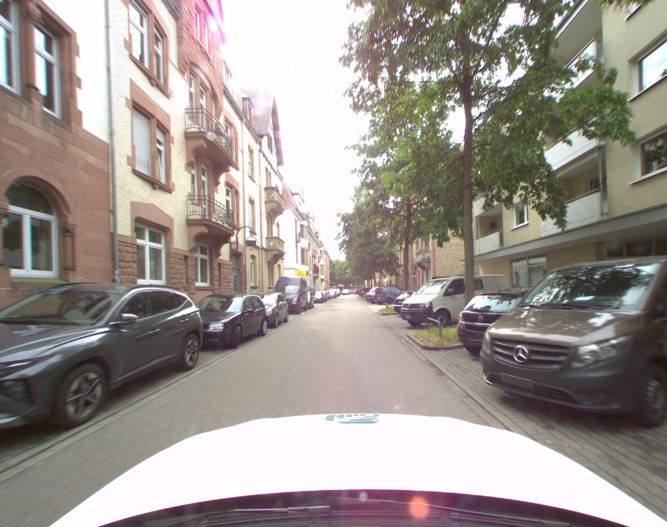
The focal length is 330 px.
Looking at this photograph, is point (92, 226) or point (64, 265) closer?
point (64, 265)

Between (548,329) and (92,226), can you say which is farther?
(92,226)

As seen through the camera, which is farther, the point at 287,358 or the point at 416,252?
the point at 416,252

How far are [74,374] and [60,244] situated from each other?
5757 millimetres

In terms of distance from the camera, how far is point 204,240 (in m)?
15.7

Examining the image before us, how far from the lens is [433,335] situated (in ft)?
30.8

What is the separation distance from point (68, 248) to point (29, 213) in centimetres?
98

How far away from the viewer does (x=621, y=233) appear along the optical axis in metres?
10.9

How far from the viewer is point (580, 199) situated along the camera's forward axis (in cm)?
1517

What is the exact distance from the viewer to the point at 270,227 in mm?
28222

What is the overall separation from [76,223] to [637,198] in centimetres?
1655

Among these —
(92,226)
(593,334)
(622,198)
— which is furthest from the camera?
(622,198)

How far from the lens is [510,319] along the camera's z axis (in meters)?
4.44

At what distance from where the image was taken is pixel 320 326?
1403cm

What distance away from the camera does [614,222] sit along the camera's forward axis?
32.9 feet

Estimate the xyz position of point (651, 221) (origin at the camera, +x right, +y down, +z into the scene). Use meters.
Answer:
(8.68, -1.12, 8.77)

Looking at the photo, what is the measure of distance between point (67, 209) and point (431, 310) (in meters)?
10.9

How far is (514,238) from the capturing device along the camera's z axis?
744 inches

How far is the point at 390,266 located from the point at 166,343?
43.6 metres

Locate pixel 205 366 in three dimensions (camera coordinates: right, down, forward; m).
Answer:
(-2.57, 2.06, 6.69)

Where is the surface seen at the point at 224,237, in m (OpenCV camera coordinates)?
(-5.28, -1.21, 16.57)

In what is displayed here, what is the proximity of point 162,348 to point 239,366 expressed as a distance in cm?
151

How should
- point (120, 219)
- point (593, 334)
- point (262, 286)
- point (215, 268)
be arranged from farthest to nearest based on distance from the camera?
point (262, 286) > point (215, 268) > point (120, 219) > point (593, 334)
